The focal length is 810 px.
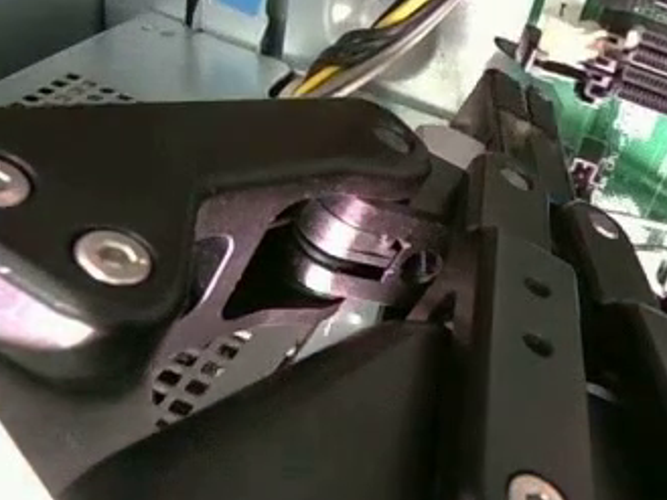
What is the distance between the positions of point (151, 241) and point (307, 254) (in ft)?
0.142

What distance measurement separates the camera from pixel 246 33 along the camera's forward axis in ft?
0.679

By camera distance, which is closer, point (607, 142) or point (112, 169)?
point (112, 169)

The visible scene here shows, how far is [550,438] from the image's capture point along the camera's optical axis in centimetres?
7.3

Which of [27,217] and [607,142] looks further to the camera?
[607,142]

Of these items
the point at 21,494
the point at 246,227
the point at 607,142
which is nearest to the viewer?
the point at 21,494

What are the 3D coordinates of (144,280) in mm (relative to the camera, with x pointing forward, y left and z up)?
(76, 17, -3)

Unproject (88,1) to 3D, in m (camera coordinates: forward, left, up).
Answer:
(0.217, 0.062, 0.063)

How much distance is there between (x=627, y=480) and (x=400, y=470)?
2.9 centimetres

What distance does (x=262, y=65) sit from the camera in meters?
0.203

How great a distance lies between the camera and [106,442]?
7.3 cm

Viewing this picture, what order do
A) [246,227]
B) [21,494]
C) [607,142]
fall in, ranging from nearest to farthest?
[21,494]
[246,227]
[607,142]

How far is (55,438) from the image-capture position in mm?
71

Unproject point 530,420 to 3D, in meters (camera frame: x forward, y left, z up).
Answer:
(0.075, -0.019, -0.016)

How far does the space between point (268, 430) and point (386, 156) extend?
0.056 meters

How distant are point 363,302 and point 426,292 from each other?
12 millimetres

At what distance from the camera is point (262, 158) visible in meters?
0.101

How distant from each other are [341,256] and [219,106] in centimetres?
3.0

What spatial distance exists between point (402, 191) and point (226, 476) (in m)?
0.063

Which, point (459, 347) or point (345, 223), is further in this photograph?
point (345, 223)

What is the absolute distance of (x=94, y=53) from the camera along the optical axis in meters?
0.193

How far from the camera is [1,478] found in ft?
0.236

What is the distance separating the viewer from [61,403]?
0.074 meters
